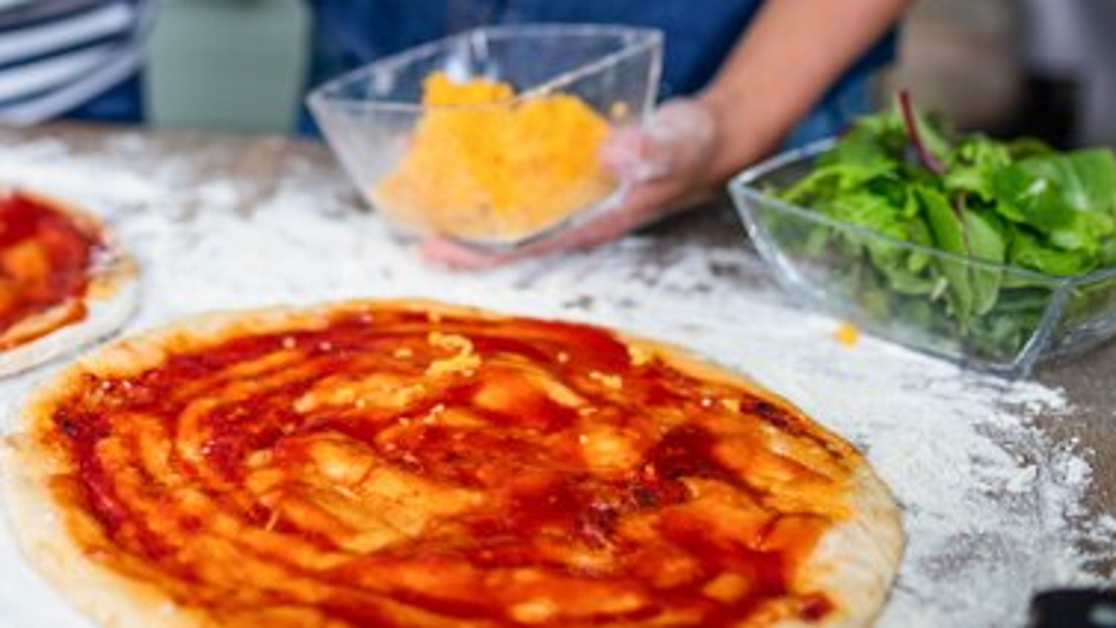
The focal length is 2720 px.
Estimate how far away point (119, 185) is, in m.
1.187
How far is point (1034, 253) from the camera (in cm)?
100.2
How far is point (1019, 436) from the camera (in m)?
0.963
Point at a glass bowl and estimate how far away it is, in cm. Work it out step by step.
Location: (492, 137)
Endpoints: (341, 161), (652, 96)
Size in pixels = sqrt((652 - 341)^2 + (161 - 96)^2) = 318 px
Physical size ≈ 12.8 cm
Depth = focal length * physical size / size in pixels = 2720 * 12.8 / 318 = 109.5 cm
